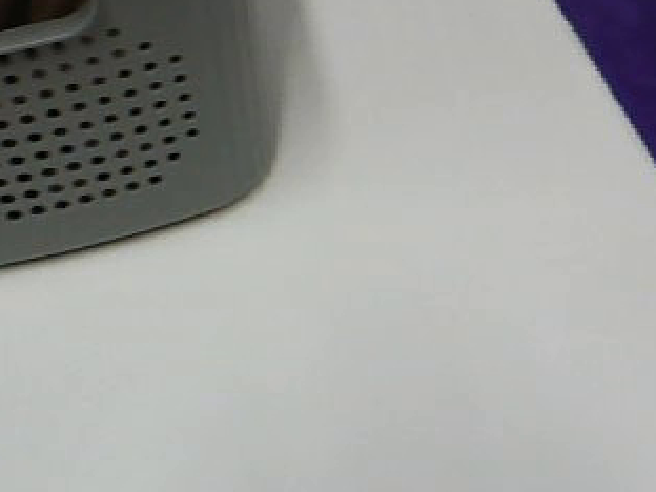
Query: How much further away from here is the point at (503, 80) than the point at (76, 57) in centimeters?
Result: 15.4 cm
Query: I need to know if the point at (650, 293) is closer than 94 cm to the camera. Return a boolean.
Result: true
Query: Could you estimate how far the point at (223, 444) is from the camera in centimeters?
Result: 40.7 cm
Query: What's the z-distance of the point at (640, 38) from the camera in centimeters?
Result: 53.9 cm
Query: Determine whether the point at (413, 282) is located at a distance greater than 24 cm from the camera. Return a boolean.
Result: true
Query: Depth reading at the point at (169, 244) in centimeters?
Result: 47.6 cm
